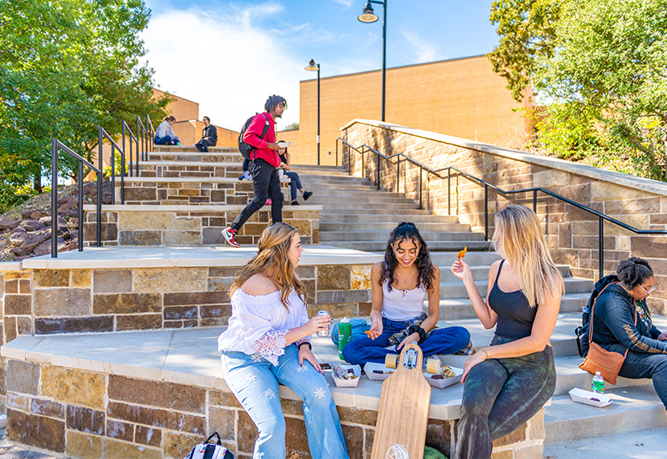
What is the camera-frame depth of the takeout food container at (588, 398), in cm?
271.5
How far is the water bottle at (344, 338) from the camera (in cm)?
261.5
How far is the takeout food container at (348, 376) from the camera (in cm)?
210.9
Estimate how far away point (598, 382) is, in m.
2.844
